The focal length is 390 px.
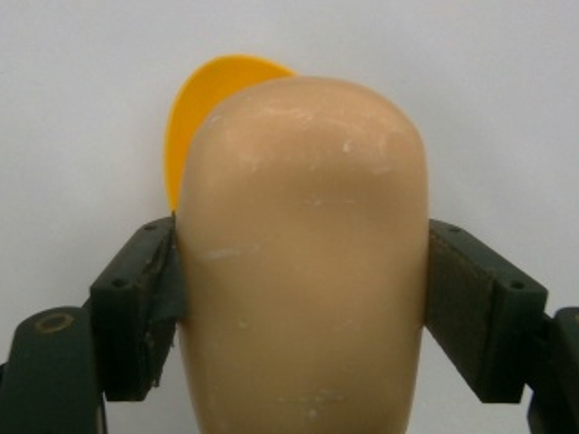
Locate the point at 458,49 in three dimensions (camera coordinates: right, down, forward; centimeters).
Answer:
(9.1, -9.1, 22.0)

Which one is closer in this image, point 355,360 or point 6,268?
point 355,360

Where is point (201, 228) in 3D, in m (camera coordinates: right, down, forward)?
(-0.018, 0.002, 0.081)

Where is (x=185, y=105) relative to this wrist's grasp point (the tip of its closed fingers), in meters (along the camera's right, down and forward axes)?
(-0.036, -0.047, 0.020)

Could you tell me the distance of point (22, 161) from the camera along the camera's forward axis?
0.177 meters

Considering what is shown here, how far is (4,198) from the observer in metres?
0.174

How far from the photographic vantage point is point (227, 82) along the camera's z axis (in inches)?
5.41

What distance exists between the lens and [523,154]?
0.718 feet

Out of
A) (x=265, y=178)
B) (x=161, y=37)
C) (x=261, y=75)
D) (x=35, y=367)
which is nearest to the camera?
(x=35, y=367)

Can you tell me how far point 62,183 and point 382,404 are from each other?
167 mm

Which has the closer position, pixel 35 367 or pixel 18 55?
pixel 35 367

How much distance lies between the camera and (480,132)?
21.6 centimetres

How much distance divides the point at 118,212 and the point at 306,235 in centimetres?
13.2

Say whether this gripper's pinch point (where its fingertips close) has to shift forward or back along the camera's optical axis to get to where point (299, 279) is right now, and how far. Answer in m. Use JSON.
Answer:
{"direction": "back", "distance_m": 0.033}

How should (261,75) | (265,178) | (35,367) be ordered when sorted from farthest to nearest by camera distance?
1. (261,75)
2. (265,178)
3. (35,367)

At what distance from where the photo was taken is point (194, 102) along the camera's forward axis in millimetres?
134

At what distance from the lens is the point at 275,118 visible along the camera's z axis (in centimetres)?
7.7

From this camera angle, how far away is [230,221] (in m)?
0.078

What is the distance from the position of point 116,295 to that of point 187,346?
30 mm

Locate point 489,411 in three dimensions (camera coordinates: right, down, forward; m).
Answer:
(0.097, 0.095, 0.199)

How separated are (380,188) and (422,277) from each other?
0.025 meters

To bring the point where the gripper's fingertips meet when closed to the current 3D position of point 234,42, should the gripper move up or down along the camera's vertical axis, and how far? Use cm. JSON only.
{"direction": "up", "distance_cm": 9.9}

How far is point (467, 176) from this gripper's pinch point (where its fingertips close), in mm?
139

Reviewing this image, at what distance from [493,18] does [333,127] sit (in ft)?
0.669

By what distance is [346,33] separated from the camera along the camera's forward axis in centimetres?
21.1

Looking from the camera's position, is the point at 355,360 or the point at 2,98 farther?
the point at 2,98

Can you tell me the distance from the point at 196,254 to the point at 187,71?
0.466 ft
